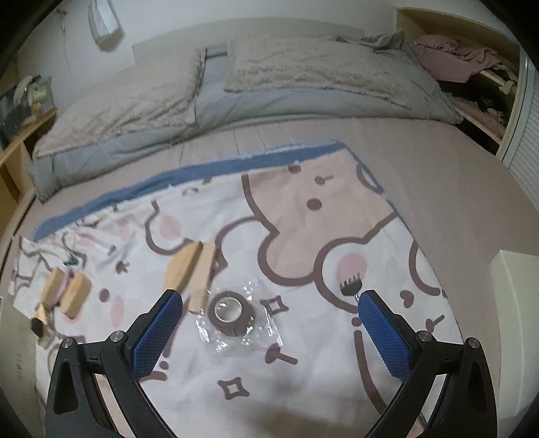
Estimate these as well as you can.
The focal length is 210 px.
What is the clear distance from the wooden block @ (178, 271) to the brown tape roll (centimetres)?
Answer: Approximately 5.4 centimetres.
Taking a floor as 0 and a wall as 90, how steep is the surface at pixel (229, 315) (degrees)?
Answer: Approximately 1 deg.
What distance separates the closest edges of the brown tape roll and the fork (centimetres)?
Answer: Approximately 10.5 centimetres.
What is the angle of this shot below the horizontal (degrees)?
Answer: Approximately 48 deg.
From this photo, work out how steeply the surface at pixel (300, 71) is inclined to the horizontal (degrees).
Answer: Approximately 58 deg.
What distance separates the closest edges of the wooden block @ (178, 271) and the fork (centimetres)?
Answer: Approximately 18.5 centimetres.
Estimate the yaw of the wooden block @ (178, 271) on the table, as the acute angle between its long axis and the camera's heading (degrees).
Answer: Approximately 19 deg.
